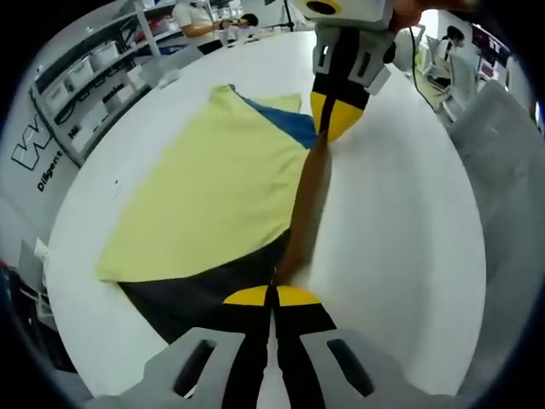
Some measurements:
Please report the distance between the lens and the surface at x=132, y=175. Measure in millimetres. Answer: That's 249 millimetres.
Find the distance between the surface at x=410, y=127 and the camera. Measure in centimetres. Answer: It's about 20.0 centimetres away.
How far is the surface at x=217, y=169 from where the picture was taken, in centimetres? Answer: 20.3 centimetres or so.
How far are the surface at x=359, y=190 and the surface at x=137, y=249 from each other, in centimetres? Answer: Somewhere around 25.3 centimetres.
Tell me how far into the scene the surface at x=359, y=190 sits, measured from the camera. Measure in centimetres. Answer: It's 16.1 centimetres away.
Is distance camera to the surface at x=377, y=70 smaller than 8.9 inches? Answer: yes
